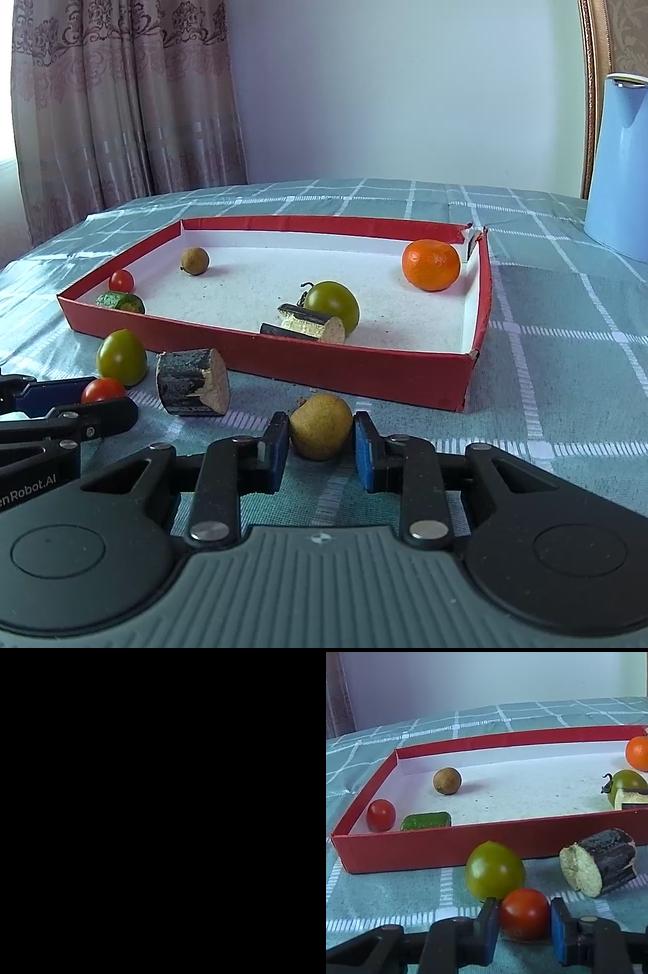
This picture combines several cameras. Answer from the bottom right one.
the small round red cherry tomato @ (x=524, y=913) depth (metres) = 0.140
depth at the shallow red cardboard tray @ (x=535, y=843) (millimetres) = 207
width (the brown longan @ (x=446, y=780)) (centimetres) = 2.8
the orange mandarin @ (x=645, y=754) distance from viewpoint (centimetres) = 30.9
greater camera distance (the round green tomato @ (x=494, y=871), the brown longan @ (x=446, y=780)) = brown longan
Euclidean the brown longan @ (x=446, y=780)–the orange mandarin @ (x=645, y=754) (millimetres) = 201
